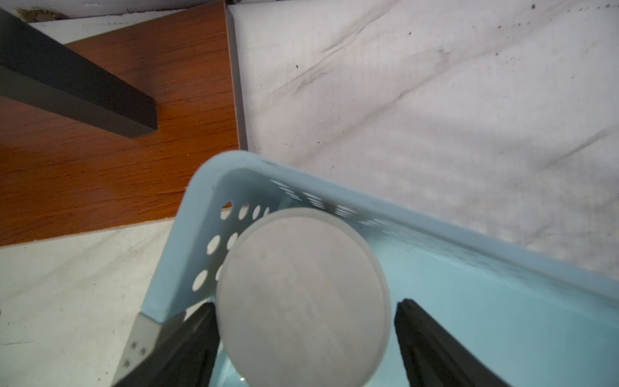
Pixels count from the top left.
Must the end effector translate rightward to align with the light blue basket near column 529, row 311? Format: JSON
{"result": true}
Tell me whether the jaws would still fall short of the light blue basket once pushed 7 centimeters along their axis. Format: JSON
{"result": false}
